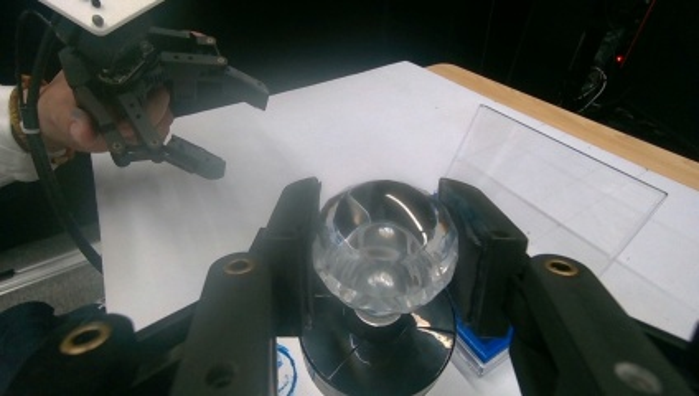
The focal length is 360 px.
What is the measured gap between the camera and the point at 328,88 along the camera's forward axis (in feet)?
1.787

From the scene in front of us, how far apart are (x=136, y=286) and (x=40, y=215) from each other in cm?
120.2

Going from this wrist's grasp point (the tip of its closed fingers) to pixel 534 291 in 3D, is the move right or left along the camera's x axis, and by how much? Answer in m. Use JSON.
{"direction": "right", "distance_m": 0.026}

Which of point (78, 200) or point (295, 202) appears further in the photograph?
point (78, 200)

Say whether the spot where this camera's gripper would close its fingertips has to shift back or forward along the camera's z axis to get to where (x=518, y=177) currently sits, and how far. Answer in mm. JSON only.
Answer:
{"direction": "forward", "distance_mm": 160}

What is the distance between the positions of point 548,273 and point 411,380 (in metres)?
0.046

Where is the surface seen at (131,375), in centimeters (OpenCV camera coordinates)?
(-3.5, 2.8, 5.7)

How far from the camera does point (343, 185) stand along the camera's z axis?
35.8 cm

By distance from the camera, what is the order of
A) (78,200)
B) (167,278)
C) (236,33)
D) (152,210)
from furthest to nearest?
(78,200) > (236,33) > (152,210) > (167,278)

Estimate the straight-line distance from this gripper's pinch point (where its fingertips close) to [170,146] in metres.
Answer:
0.191

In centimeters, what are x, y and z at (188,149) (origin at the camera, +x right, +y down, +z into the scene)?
(-11.1, -3.4, 24.9)

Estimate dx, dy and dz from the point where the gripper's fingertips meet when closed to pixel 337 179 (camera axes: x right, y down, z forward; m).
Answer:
(-0.021, -0.026, 0.254)

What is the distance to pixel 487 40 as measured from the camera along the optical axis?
1400 mm

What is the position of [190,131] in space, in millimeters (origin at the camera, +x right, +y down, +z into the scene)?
(-198, -83, 448)

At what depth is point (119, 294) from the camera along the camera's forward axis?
261 mm

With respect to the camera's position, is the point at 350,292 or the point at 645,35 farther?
the point at 645,35

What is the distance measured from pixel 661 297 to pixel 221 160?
32.6cm

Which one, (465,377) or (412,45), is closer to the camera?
(465,377)

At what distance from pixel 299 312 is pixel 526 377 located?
4.7 cm

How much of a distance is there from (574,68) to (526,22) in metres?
0.508

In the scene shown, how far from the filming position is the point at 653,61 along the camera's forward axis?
156.1 centimetres

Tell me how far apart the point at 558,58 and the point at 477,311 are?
5.278 ft

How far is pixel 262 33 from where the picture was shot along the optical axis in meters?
1.066

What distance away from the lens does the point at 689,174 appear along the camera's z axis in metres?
0.394

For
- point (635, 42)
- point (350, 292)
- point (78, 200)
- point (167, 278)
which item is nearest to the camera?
point (350, 292)

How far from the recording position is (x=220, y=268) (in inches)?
2.76

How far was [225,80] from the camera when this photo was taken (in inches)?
11.51
